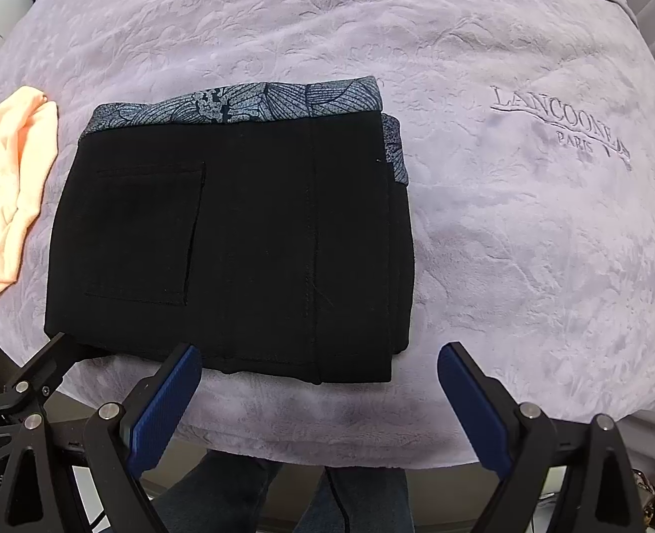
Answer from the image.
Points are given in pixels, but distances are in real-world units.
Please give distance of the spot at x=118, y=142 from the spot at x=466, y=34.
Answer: ~36.9 cm
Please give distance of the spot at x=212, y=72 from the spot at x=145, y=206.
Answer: ~16.7 cm
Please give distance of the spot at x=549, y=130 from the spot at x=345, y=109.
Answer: ~23.8 cm
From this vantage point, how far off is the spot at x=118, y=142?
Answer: ~19.8 cm
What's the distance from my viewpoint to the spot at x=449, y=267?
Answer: ~22.4 cm
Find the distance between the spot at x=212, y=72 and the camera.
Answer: ~25.5 cm
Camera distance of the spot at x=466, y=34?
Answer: ~24.5 cm
